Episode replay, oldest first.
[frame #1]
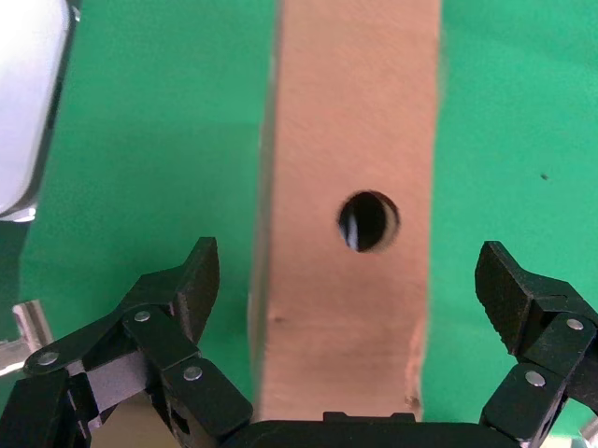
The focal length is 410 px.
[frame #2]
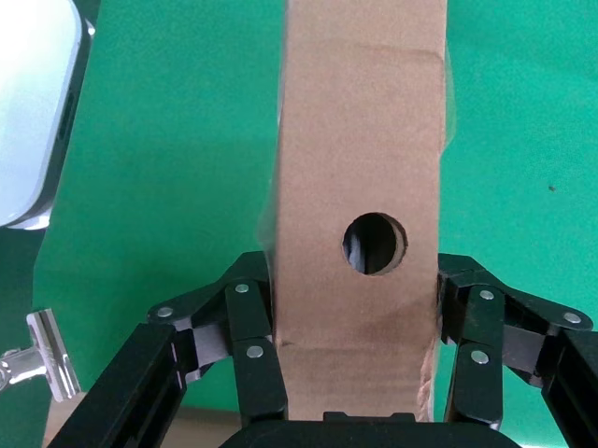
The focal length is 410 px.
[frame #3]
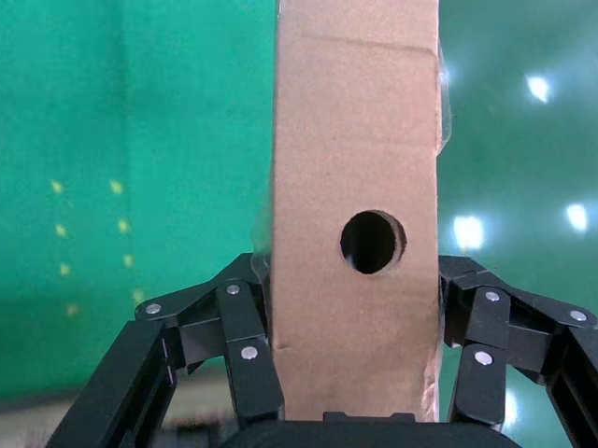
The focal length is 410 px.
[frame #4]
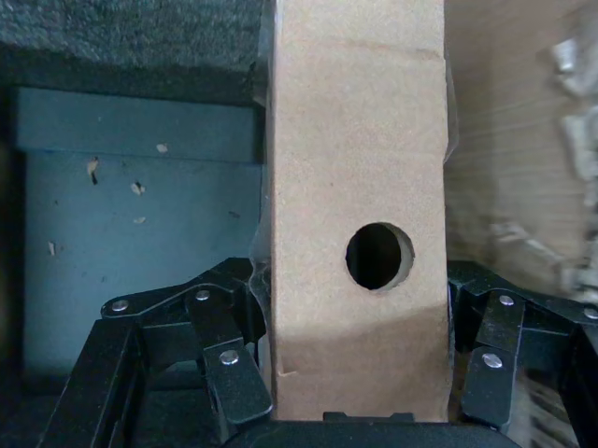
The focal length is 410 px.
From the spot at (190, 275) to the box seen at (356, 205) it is 0.24 m.
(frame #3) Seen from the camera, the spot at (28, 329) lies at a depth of 0.50 m.
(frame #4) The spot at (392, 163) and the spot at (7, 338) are 0.32 m apart.
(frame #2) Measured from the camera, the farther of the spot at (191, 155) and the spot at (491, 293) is the spot at (191, 155).
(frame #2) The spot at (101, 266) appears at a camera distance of 0.36 m.
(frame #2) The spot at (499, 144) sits 0.37 m from the camera.
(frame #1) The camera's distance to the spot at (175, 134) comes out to 0.34 m.
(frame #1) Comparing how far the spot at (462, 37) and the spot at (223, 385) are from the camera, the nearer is the spot at (223, 385).
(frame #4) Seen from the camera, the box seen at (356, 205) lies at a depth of 0.11 m.
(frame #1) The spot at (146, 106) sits 0.34 m from the camera.
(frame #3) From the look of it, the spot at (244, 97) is 0.66 m from the camera.
